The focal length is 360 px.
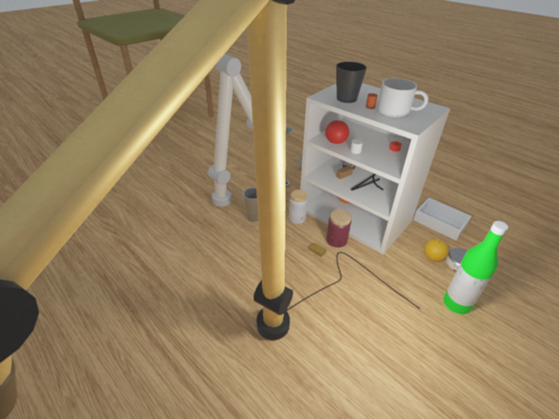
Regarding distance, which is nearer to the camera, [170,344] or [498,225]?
[498,225]

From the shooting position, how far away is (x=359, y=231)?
1.22 metres

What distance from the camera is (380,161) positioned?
1050 millimetres

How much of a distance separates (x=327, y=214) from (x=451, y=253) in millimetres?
420

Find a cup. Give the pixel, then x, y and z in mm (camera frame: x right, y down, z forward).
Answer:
[349,80], at (193, -355, 981)

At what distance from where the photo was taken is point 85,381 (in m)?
0.83

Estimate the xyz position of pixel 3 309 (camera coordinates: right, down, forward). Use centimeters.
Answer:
(-19.3, 7.0, 24.9)

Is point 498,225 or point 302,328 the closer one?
point 498,225

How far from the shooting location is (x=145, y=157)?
1.59m

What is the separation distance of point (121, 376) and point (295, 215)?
692mm

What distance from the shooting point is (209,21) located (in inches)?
13.90

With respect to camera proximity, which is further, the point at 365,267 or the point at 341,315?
the point at 365,267

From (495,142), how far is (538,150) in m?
0.18

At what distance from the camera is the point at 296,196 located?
3.944 ft

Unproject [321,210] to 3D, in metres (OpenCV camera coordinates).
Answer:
(0.155, 0.004, 1.305)

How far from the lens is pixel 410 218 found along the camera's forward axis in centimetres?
125.3

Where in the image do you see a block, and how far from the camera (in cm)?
[318, 249], 115.2 cm

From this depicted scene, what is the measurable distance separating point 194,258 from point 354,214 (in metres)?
0.58

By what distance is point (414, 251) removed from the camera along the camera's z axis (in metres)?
1.18
